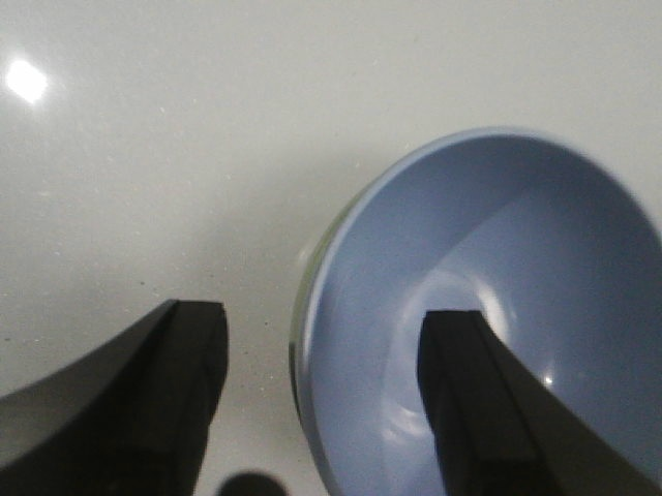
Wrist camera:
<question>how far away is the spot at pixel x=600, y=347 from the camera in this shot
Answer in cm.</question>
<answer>The spot at pixel x=600, y=347 sits about 19.3 cm away.</answer>
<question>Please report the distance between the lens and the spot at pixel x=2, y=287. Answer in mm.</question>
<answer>Looks like 205 mm.</answer>
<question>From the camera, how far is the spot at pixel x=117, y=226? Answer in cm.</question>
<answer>Roughly 21.2 cm from the viewpoint.</answer>
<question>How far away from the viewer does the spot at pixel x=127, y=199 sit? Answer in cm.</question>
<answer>21.4 cm.</answer>
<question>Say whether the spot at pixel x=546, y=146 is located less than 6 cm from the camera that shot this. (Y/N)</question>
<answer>N</answer>
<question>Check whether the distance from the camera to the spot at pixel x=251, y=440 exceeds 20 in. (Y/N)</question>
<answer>N</answer>
